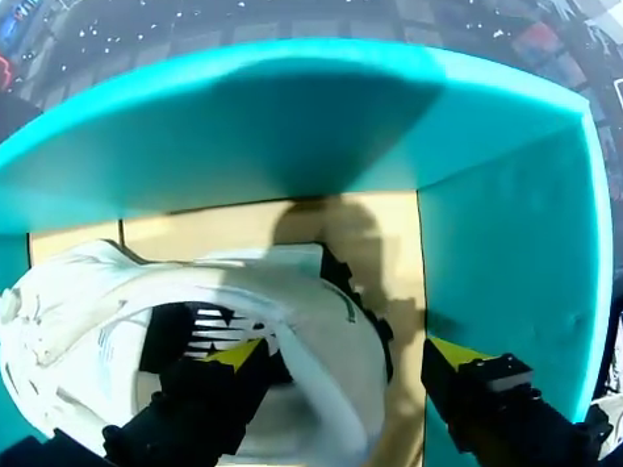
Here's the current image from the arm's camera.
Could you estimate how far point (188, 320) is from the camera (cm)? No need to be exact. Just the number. 13
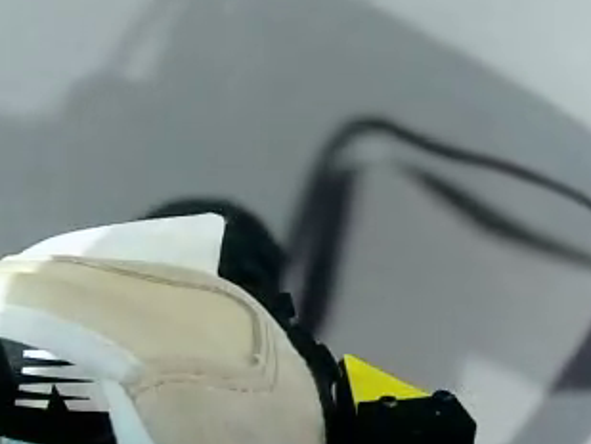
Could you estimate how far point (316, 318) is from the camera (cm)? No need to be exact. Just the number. 18
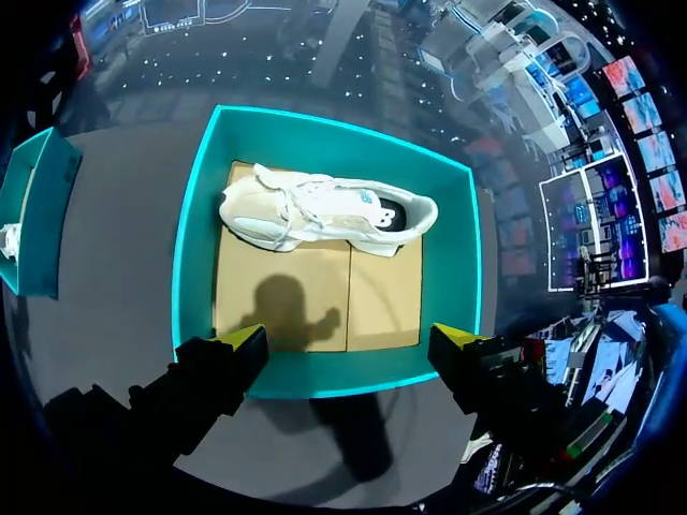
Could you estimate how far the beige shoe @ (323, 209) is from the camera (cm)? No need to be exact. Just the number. 26
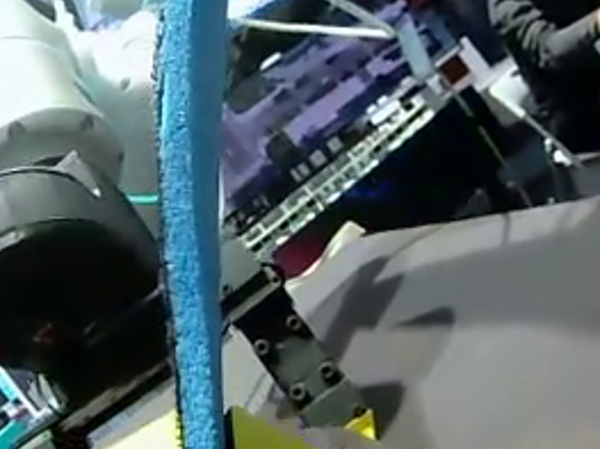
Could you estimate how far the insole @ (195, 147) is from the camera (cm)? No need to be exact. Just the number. 7
